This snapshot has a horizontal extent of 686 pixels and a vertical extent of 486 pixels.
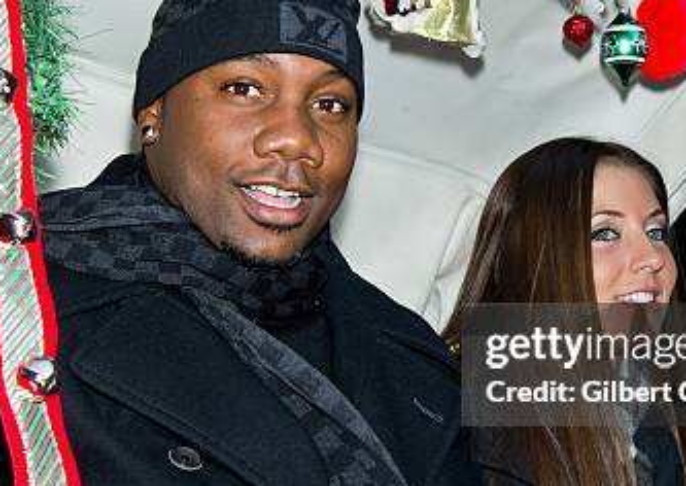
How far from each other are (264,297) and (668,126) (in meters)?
1.42

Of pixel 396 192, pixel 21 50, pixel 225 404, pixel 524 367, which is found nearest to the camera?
pixel 21 50

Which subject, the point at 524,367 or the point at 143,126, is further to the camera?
the point at 524,367

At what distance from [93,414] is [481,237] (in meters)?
1.34

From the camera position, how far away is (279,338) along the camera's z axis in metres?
2.27

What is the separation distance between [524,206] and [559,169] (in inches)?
3.9

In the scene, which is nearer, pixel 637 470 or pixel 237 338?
pixel 237 338

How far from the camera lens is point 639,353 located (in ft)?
10.0

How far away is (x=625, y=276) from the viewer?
2.95 meters

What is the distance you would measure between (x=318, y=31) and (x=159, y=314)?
433mm

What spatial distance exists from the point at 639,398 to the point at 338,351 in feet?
3.05

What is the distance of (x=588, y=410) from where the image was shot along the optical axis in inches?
115

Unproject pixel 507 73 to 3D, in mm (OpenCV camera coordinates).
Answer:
(329, -340, 3169)

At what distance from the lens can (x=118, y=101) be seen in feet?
9.62

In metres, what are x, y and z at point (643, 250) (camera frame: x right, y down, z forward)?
(0.56, 0.01, 2.97)

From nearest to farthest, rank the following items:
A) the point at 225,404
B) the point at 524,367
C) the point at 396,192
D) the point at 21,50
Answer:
the point at 21,50 < the point at 225,404 < the point at 524,367 < the point at 396,192

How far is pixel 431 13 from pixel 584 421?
0.84m

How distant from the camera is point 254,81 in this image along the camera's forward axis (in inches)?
83.4

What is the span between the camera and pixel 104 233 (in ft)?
7.00

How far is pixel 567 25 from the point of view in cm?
288

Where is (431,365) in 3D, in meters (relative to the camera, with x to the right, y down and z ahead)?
(0.14, 0.20, 2.53)

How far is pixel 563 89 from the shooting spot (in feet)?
10.6
